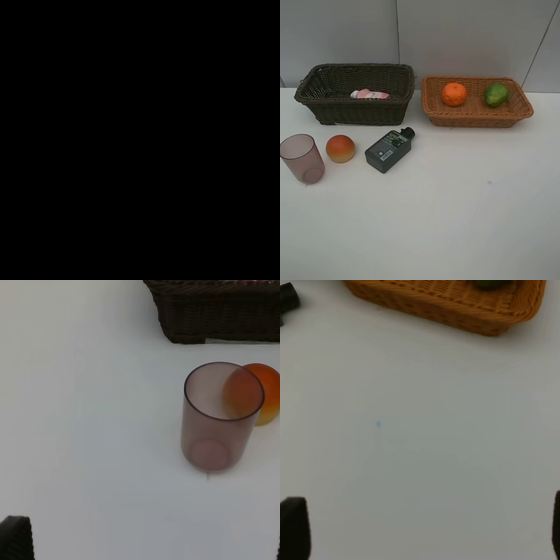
<question>Find which of the spot at [185, 433] and the cup near [219, 420] lies farther from the camera.</question>
<answer>spot at [185, 433]</answer>
<question>What's the distance from my viewpoint to the spot at [239, 410]? I need it in cm. No need to be exact.</question>
<answer>40</answer>
<question>How far is it from the spot at [232, 531] over to the cup near [219, 420]? I need it in cm. No need to be exact.</question>
<answer>12</answer>
<question>How far into the scene is the spot at [1, 358], counting from the camera? I need it in cm. No need to be exact.</question>
<answer>53</answer>
